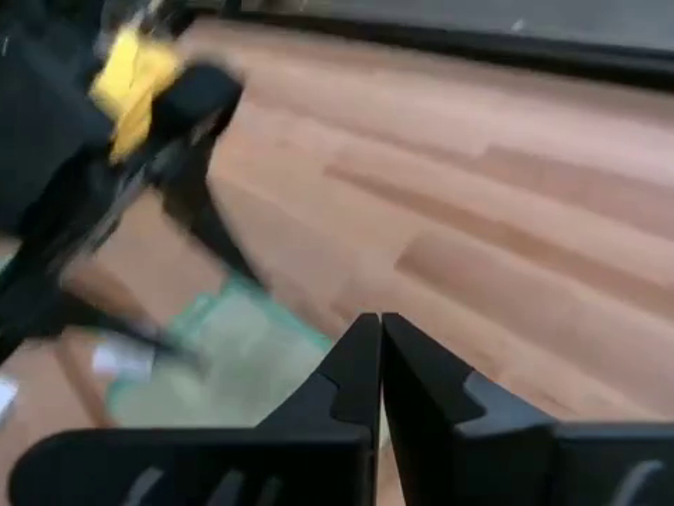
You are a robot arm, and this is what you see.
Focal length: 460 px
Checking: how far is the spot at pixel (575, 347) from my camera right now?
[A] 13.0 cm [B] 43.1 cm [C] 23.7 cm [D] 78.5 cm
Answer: [C] 23.7 cm
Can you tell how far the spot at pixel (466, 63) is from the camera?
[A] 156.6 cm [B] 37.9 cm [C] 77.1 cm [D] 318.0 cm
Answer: [B] 37.9 cm
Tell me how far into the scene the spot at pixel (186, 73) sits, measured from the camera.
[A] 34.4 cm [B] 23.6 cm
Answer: [B] 23.6 cm
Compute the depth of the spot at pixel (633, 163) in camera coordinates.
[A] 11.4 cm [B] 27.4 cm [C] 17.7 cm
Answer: [B] 27.4 cm
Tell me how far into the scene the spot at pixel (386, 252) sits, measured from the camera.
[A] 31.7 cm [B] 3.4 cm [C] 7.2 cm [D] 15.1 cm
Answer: [A] 31.7 cm
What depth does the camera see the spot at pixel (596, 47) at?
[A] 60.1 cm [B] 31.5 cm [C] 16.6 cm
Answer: [B] 31.5 cm
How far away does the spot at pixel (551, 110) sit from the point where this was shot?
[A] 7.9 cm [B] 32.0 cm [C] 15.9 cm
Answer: [B] 32.0 cm
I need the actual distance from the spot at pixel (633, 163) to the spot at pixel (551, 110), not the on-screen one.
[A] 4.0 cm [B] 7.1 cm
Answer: [B] 7.1 cm
